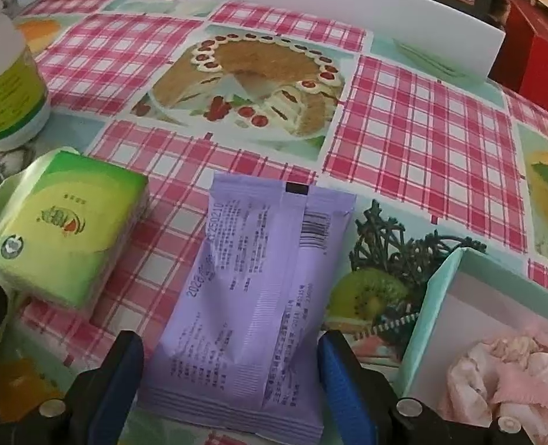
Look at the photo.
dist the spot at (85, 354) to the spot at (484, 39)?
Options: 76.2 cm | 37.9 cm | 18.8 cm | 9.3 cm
37.9 cm
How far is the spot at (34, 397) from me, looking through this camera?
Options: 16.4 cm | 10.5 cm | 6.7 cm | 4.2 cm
10.5 cm
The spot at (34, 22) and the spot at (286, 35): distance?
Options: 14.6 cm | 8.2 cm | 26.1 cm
26.1 cm
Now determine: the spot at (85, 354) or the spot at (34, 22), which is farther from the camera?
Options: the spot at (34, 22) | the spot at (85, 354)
the spot at (34, 22)
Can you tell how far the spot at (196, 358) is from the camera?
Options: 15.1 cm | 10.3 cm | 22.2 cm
10.3 cm
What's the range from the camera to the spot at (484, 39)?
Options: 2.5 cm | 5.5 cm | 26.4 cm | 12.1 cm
26.4 cm
